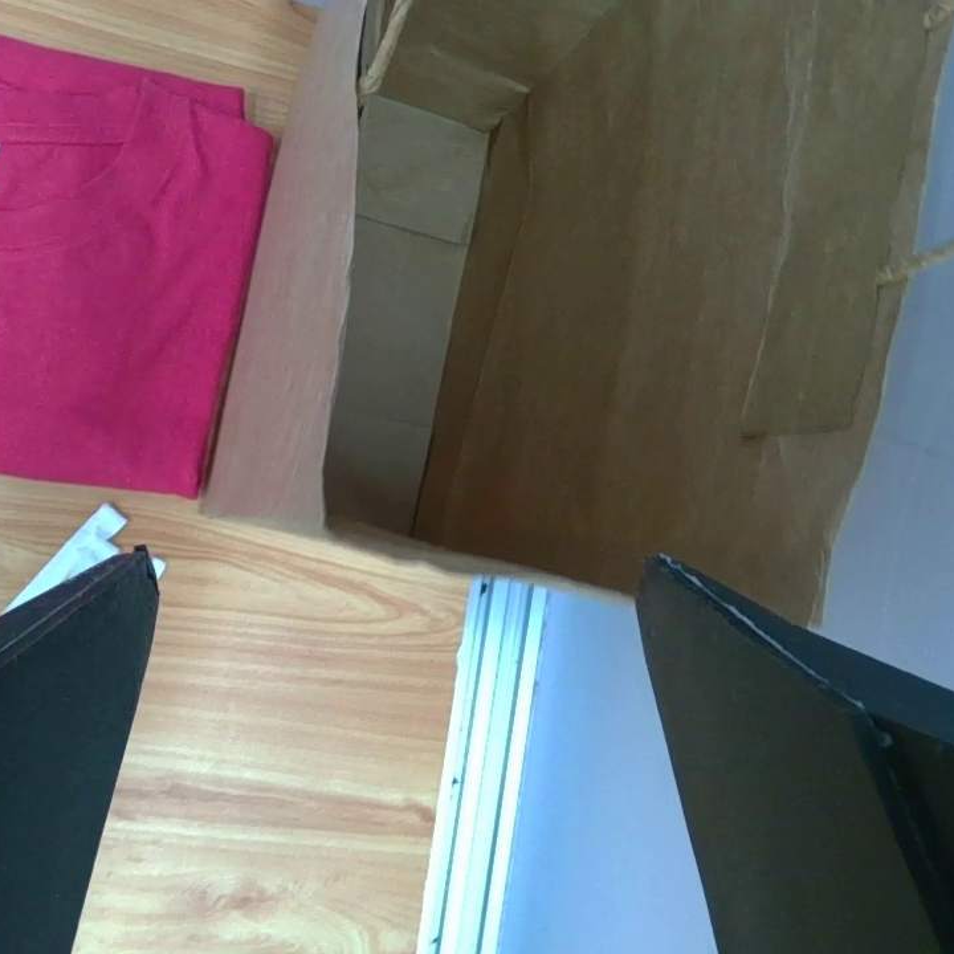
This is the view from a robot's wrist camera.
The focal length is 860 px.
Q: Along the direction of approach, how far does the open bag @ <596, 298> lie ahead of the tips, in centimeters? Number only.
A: 19.5
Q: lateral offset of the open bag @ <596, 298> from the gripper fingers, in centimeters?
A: 8.1 right
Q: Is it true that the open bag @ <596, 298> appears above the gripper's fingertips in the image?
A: yes
